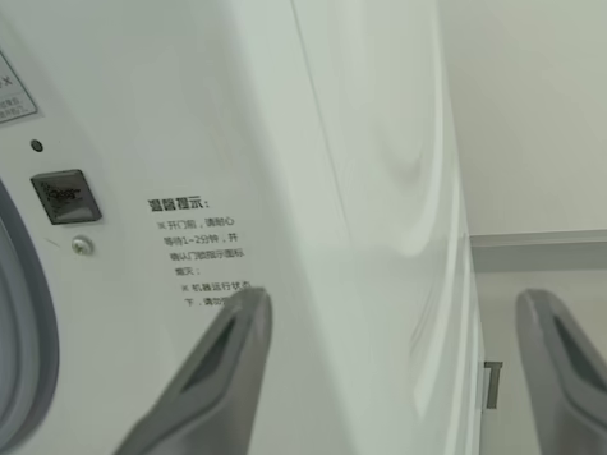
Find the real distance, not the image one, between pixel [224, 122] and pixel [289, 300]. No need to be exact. 7 cm
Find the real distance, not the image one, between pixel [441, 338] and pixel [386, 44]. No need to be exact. 22 cm
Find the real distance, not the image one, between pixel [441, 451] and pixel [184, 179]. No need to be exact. 32 cm
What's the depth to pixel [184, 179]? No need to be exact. 21 cm
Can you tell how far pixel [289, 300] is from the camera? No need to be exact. 23 cm
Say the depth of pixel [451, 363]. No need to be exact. 51 cm
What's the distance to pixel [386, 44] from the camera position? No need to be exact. 37 cm
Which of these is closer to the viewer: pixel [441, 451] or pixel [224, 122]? pixel [224, 122]
